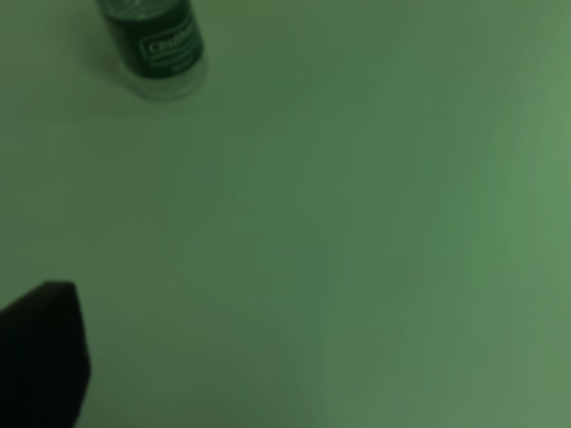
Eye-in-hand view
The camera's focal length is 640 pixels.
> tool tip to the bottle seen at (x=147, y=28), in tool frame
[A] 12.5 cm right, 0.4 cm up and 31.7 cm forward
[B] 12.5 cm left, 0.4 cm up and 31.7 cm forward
B
